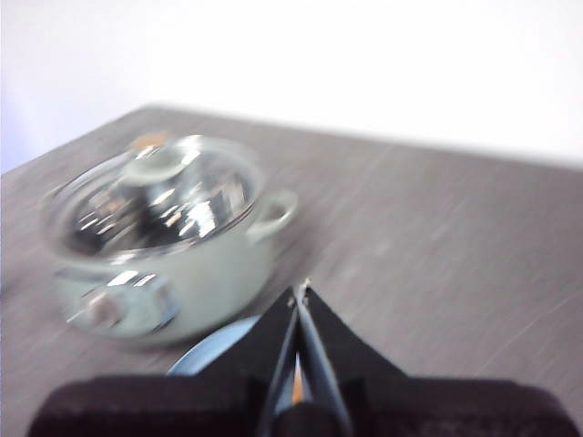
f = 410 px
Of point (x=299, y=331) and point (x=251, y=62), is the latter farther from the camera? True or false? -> True.
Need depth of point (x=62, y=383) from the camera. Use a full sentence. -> From the viewpoint of this photo, point (x=62, y=383) is 424 millimeters away.
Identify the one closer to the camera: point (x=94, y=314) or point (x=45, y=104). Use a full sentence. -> In this photo, of point (x=94, y=314) and point (x=45, y=104), the one closer to the camera is point (x=94, y=314).
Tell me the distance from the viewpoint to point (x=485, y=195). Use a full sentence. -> Seen from the camera, point (x=485, y=195) lies at a depth of 644 millimeters.
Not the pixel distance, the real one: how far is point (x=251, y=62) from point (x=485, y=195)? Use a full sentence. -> Taking depth into account, point (x=251, y=62) and point (x=485, y=195) are 545 millimeters apart.
